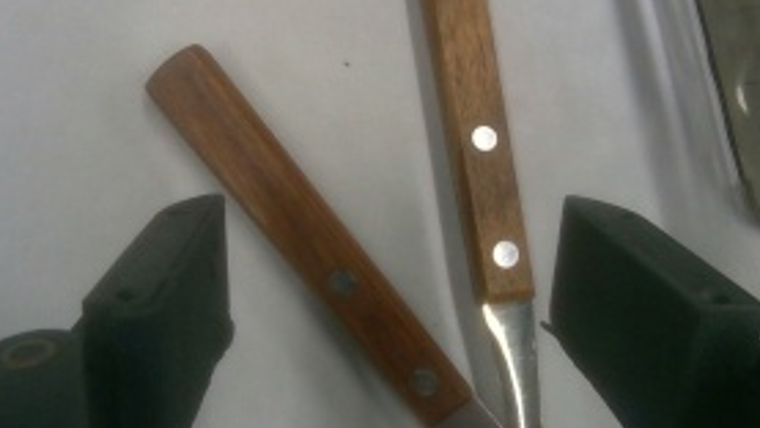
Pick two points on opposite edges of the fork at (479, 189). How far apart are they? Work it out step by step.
Physical span: about 1.4 cm
Endpoints: (458, 193), (517, 183)
Span in pixels = sqrt((517 - 458)^2 + (193 - 183)^2) = 60 px
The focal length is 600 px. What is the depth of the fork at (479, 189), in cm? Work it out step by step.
Distance from the camera = focal length * physical span / span in pixels = 600 * 1.4 / 60 = 14.0 cm
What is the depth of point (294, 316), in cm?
13.7
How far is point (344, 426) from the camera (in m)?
0.14
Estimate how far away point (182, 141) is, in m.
0.14
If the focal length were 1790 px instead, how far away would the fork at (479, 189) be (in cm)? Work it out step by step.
Distance from the camera = focal length * physical span / span in pixels = 1790 * 1.4 / 60 = 41.8 cm
